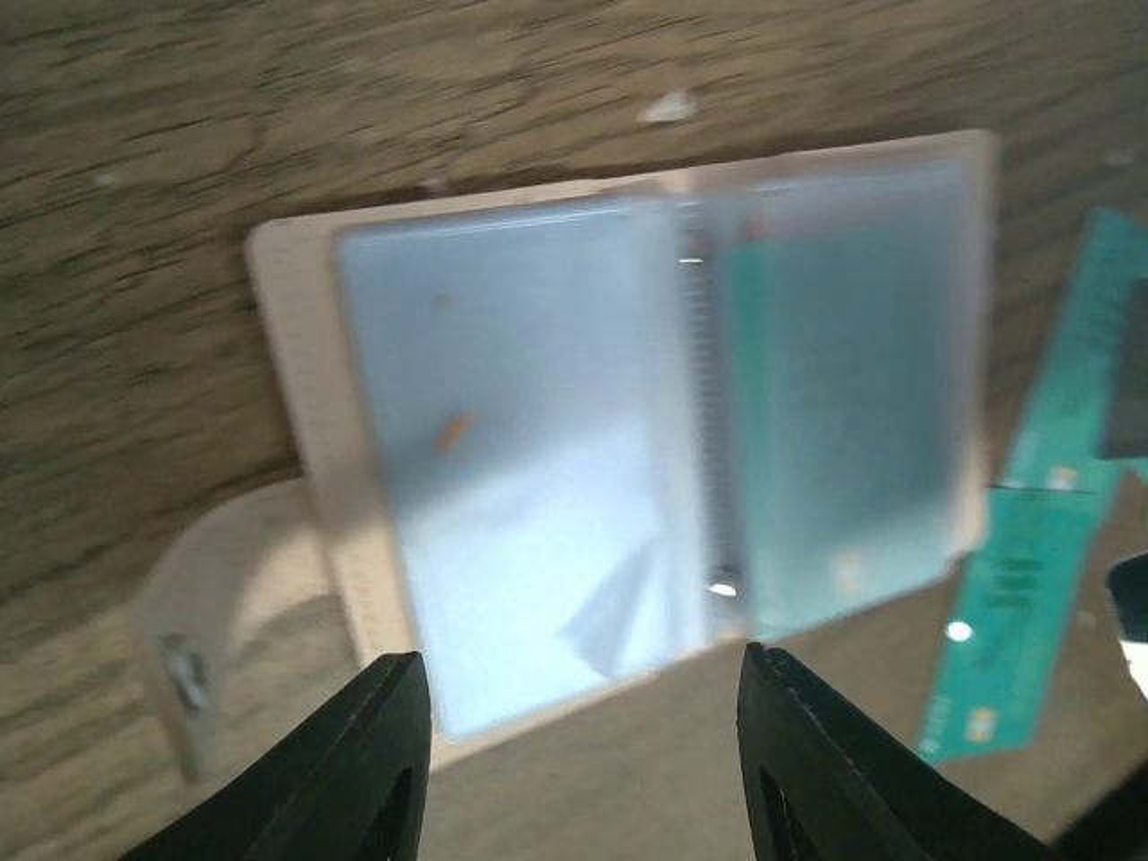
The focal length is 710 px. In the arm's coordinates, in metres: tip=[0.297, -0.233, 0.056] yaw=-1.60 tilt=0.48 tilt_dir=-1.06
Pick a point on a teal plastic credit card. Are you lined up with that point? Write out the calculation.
Teal plastic credit card: at (1023, 578)
Where the gripper would land: (497, 584)
Offset right in the image ≈ 0.165 m
Offset up in the image ≈ -0.032 m
Image right, in the arm's axes = (cos(yaw), sin(yaw)) = (cos(-1.60), sin(-1.60)) = (-0.029, -1.000)
Image up, in the arm's axes = (-sin(yaw), cos(yaw)) = (1.000, -0.029)
Move = offset right × image right + offset up × image up = 0.165 × (-0.029, -1.000) + (-0.032) × (1.000, -0.029) = (-0.037, -0.164) m
New position = tip + move = (0.297, -0.233) + (-0.037, -0.164) = (0.260, -0.397) m
Distance to move = √((-0.037)² + (-0.164)²) = 0.168 m
Lined up (within 0.02 m)? 0.168 ≥ 0.02, so no
